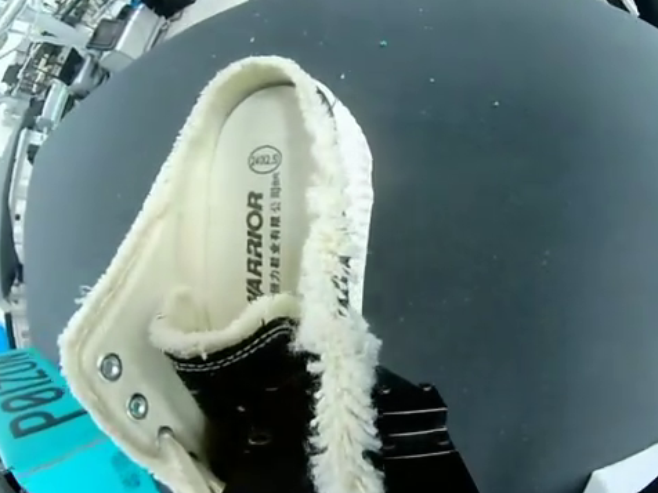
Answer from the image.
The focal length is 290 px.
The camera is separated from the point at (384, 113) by 13.9 centimeters.
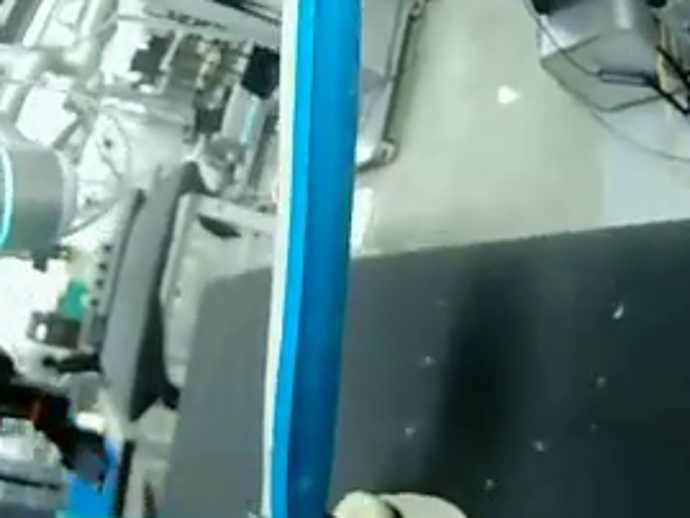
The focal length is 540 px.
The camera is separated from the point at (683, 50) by 75.7 centimeters.
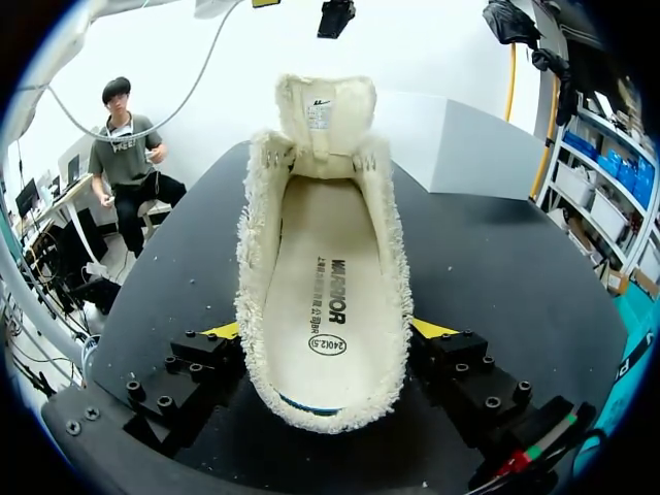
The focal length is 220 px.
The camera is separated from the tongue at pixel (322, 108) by 15.7 centimeters.
